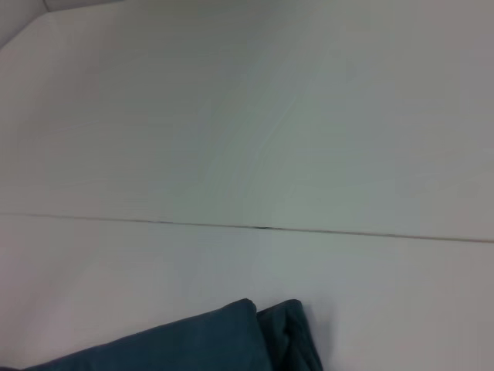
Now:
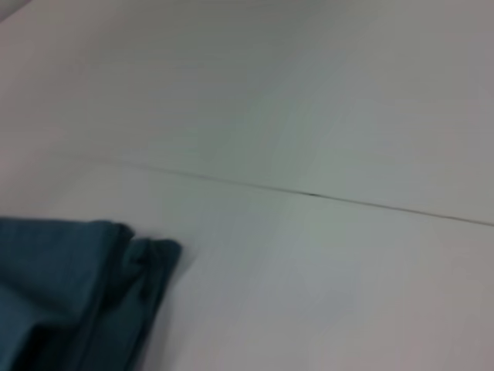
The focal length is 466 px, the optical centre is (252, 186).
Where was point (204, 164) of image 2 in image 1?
[163, 207]
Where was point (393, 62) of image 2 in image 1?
[331, 89]
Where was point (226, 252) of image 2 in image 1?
[189, 293]
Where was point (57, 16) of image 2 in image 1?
[12, 73]
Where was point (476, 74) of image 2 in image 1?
[407, 94]
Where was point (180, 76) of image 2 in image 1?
[134, 122]
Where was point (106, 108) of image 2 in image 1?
[65, 162]
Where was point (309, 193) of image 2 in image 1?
[263, 225]
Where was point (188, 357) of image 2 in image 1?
out of view
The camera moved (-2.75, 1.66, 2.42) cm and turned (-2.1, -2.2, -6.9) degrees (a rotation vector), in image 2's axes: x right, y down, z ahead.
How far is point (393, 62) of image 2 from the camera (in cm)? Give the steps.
Same point in image 1: (331, 89)
Lens distortion: small
Without the rotation = (331, 89) rotated by (2.1, 2.2, 6.9) degrees = (363, 82)
Parallax in x = 363 − 393 = -30 px
Pixels from centre = 363 − 252 = 111 px
Depth = (focal length × move right − pixels from centre × move ahead) ÷ parallax = (466 × (-2.75) − 111 × 2.42) ÷ (-30) = (-1281.5 − 268.62) ÷ (-30) = -1550.12 ÷ (-30) = 51.7 cm
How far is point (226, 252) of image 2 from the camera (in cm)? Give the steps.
Same point in image 1: (189, 293)
Lens distortion: small
Without the rotation = (189, 293) rotated by (2.1, 2.2, 6.9) degrees = (196, 268)
Parallax in x = 196 − 226 = -30 px
Pixels from centre = 196 − 252 = -56 px
Depth = (focal length × move right − pixels from centre × move ahead) ÷ parallax = (466 × (-2.75) − (-56) × 2.42) ÷ (-30) = (-1281.5 − (-135.52)) ÷ (-30) = -1145.98 ÷ (-30) = 38.2 cm
